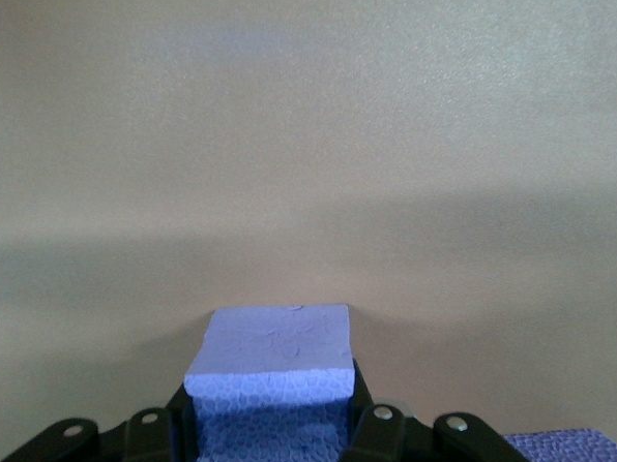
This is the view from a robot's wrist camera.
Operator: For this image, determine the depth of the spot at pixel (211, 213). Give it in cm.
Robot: 17cm
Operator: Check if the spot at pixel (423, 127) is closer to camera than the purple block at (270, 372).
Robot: nope
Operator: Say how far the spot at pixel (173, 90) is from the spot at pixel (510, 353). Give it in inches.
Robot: 8in
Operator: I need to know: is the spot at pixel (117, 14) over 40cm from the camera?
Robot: nope
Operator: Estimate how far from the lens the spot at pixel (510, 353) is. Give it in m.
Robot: 0.19m
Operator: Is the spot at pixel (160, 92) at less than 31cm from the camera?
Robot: yep
